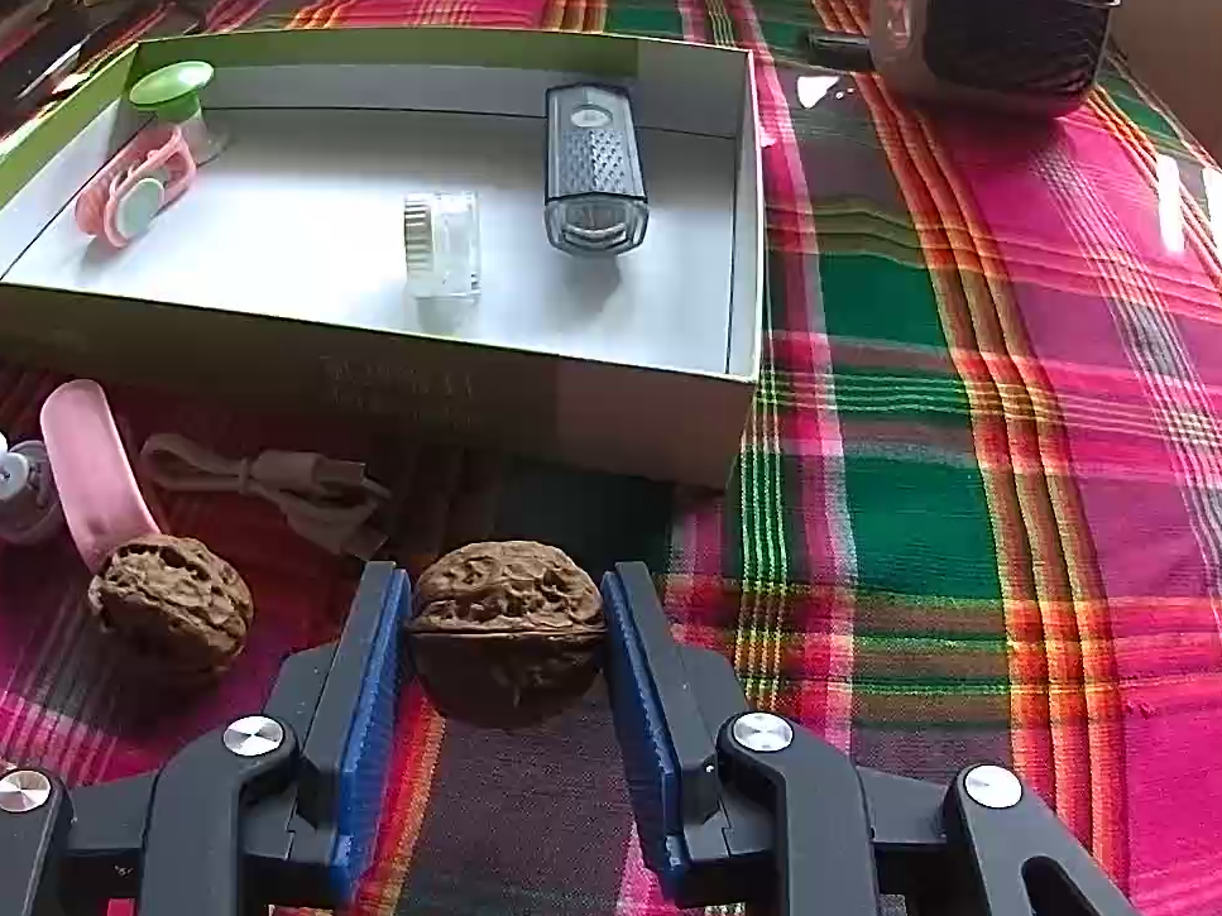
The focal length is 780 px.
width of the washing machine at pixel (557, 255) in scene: Not visible.
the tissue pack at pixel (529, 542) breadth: No tissue pack in this image.
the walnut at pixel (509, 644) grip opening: 0.028 m.
